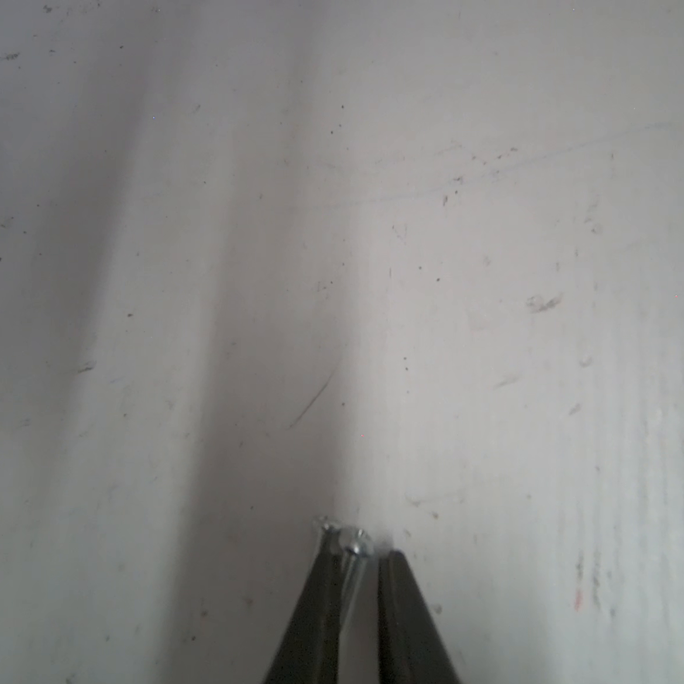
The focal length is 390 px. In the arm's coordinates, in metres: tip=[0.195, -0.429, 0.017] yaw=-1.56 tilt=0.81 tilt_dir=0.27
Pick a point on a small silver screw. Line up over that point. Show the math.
Small silver screw: at (350, 545)
Going straight down, the gripper lands at: (370, 559)
Error right in the picture ≈ -0.005 m
Error up in the picture ≈ 0.003 m
Picture right, in the arm's axes = (cos(yaw), sin(yaw)) = (cos(-1.56), sin(-1.56)) = (0.011, -1.000)
Picture up, in the arm's axes = (-sin(yaw), cos(yaw)) = (1.000, 0.011)
Move = error right * picture right + error up * picture up = -0.005 * (0.011, -1.000) + 0.003 * (1.000, 0.011) = (0.003, 0.005) m
Goal = tip + move = (0.195, -0.429) + (0.003, 0.005) = (0.198, -0.424) m
Length of the move = sqrt(0.003^2 + 0.005^2) = 0.006 m
Lined up before moving (within 0.02 m)? 0.006 < 0.02, so yes
